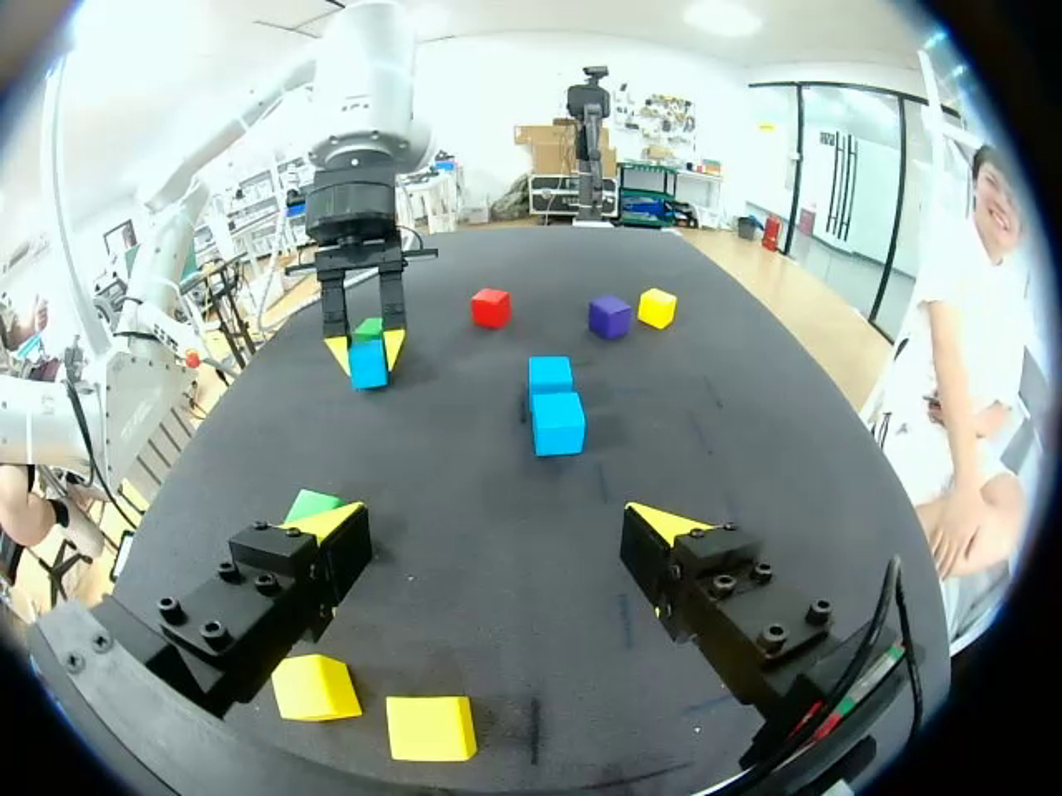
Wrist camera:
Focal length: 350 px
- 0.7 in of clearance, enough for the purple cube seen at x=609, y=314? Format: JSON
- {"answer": false}
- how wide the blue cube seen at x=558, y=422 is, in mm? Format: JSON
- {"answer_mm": 32}
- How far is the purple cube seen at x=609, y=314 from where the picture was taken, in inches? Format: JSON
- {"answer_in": 12.5}
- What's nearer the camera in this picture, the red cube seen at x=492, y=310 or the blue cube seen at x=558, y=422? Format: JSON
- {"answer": "blue cube"}
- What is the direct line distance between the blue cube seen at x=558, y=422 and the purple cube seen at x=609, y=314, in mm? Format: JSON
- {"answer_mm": 154}
